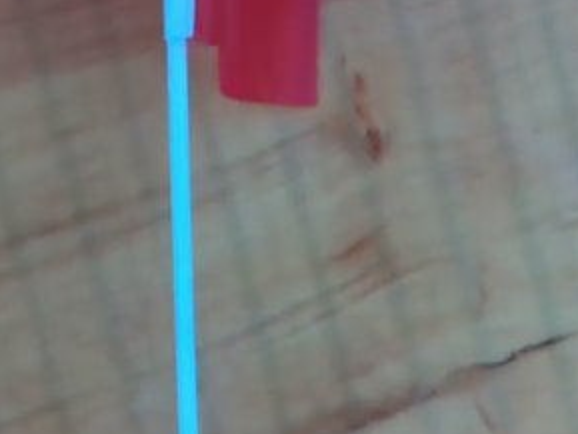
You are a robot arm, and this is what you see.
Prompt: Estimate the camera's range to point x=7, y=405. Measure in inches. No need to be exact.
Response: ~19 in.

Prompt: Let me know the depth of point x=431, y=73. Measure in inches. No need to be exact.
Response: ~21 in.

Prompt: How far is point x=487, y=291 away from point x=7, y=405 (inches)? No need to be exact.
Response: ~11 in.

Prompt: Please compute the straight-line distance between point x=431, y=73 and point x=337, y=149. Measure in inches. No need to be exact.
Response: ~3 in.

Prompt: From the camera, how far is point x=487, y=291 (inches)? No need to be exact.
Response: ~21 in.

Prompt: Distance from point x=537, y=361 to point x=271, y=401 (inches)? No need to be exact.
Response: ~6 in.

Prompt: point x=515, y=131 further than 9 in from cam
Response: Yes.

